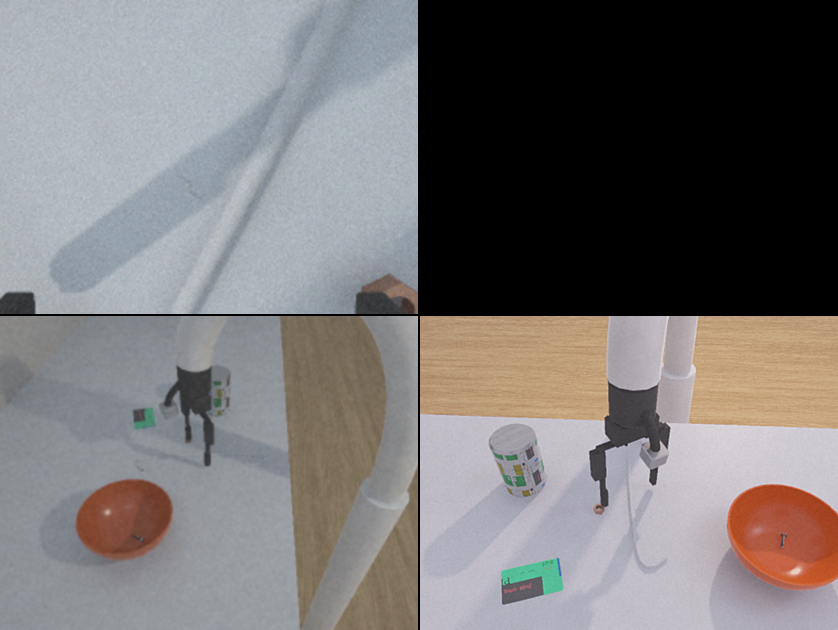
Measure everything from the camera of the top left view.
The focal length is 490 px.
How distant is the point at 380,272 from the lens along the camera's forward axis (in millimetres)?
146

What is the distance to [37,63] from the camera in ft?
0.439

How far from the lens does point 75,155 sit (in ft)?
0.449

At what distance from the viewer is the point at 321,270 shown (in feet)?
0.474

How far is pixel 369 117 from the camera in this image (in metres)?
0.141
